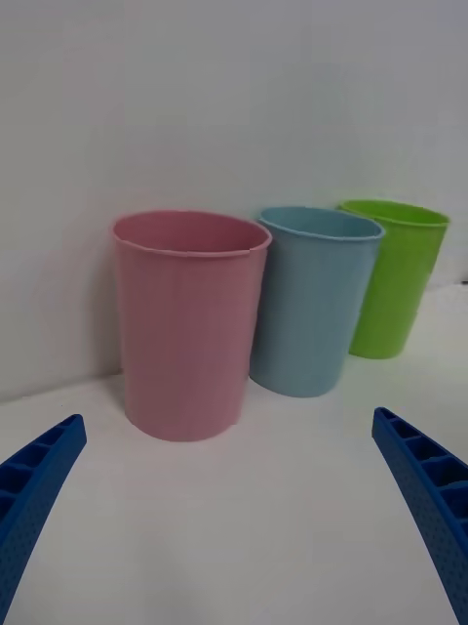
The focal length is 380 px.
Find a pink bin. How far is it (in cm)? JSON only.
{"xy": [187, 303], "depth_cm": 35.4}
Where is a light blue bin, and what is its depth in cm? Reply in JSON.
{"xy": [316, 278], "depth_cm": 44.5}
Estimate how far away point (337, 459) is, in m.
0.43
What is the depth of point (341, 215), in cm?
53.7
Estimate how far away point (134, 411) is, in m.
0.44
